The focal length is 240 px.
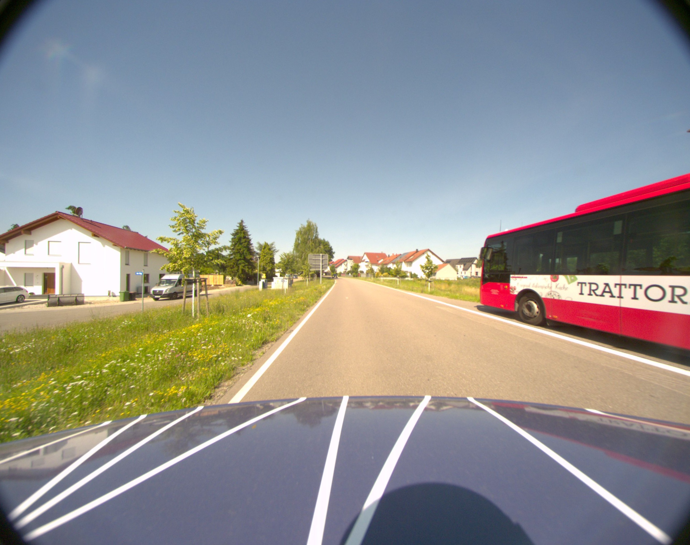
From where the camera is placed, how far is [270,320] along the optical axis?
8.07 m

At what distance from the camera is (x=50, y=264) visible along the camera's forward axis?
22517 millimetres

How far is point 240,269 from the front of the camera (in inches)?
1965

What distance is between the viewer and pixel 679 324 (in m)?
3.84

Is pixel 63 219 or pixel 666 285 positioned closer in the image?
pixel 666 285

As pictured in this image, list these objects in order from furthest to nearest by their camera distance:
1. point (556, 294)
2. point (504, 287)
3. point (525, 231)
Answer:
point (504, 287) → point (525, 231) → point (556, 294)

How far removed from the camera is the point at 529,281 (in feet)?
22.8

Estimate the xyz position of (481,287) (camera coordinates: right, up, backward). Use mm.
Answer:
(5230, -457, -9373)

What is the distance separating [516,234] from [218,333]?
9225mm

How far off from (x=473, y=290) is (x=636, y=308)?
45.2 meters

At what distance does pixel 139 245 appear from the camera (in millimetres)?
28258

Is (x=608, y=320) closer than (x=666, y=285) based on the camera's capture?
No

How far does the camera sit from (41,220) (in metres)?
22.7

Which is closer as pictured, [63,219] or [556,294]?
[556,294]

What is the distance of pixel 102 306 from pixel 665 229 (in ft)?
102

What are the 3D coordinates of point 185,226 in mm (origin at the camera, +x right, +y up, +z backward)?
(-5536, 1666, -8322)

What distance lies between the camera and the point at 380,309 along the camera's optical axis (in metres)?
11.1

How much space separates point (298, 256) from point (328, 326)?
58.9 m

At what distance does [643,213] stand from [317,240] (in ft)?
205

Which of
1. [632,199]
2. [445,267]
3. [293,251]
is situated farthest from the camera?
[445,267]

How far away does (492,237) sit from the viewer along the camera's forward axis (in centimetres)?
908

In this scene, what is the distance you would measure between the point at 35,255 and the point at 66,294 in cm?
483

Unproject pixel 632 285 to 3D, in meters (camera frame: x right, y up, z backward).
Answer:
(5.29, -0.20, -4.47)
